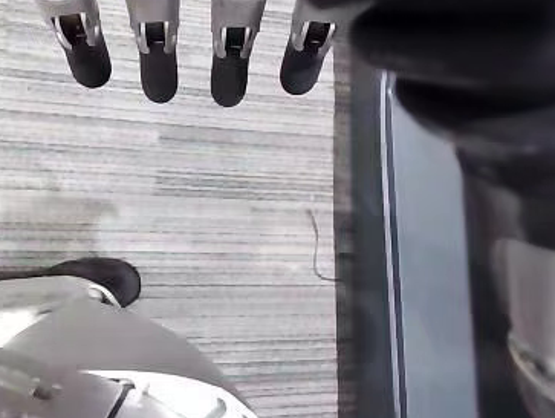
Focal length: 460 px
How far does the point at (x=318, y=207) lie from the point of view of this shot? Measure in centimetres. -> 66.7 centimetres
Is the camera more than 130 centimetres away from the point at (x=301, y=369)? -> nope
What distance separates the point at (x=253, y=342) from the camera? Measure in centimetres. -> 61.3 centimetres
